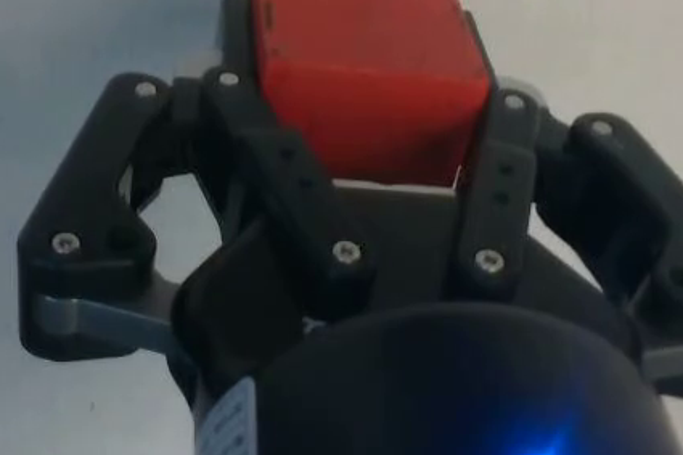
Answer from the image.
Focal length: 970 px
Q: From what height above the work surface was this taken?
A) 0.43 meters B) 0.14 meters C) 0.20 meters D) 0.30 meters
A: D)
